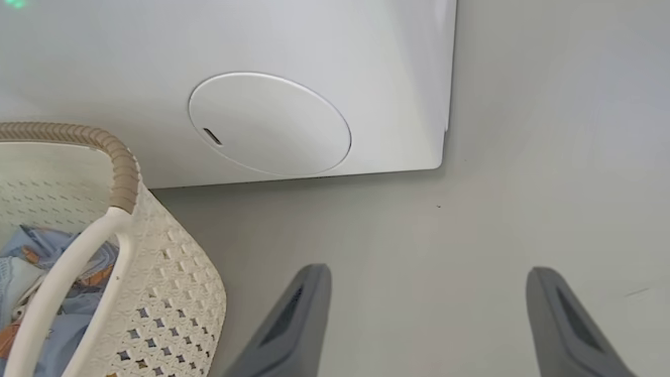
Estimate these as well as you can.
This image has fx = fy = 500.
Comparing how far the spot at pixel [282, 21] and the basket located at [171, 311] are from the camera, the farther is the basket located at [171, 311].
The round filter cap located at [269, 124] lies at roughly 32.7 centimeters from the camera.
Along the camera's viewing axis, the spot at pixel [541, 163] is 34.7 centimeters out.
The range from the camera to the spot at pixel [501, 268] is 31.6 centimeters.
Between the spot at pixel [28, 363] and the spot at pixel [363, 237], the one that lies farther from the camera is the spot at pixel [363, 237].
